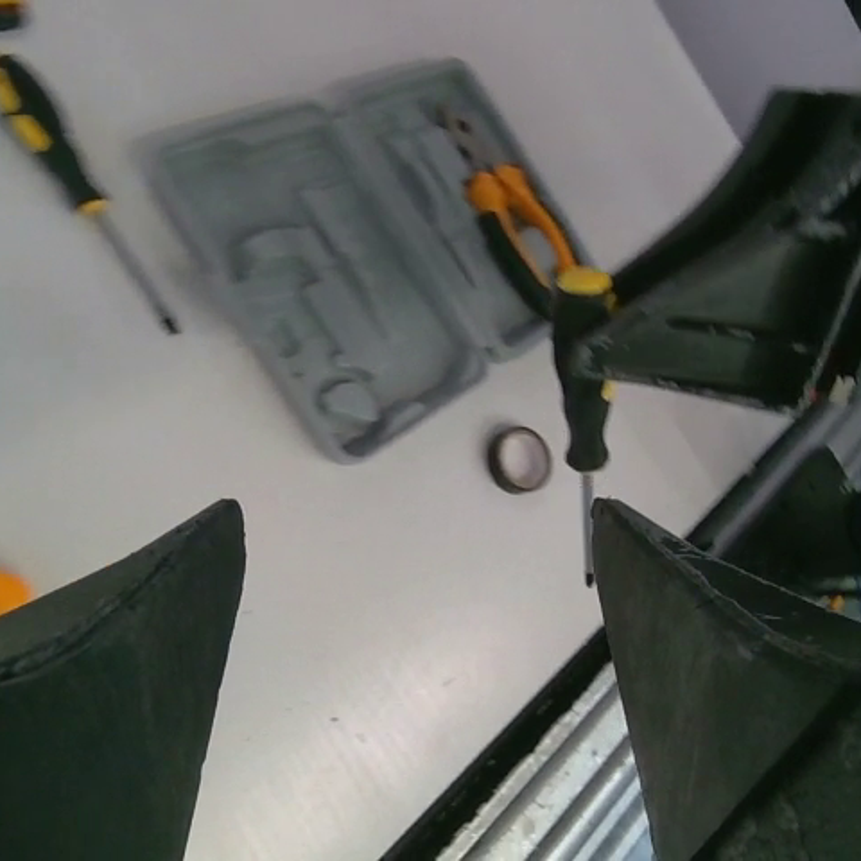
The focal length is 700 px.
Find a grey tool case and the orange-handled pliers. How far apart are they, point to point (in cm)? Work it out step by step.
Grey tool case: at (323, 219), depth ≈ 40.8 cm
Orange-handled pliers: at (499, 192), depth ≈ 46.7 cm
Difference in the image plane ≈ 11.5 cm
Depth difference = 46.7 − 40.8 = 5.9 cm
Straight-line distance = √(difference in the image plane² + depth difference²) = √(11.5² + 5.9²) = 12.9 cm
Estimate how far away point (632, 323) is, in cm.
23.7
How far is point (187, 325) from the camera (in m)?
0.37
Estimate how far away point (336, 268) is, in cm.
41.1
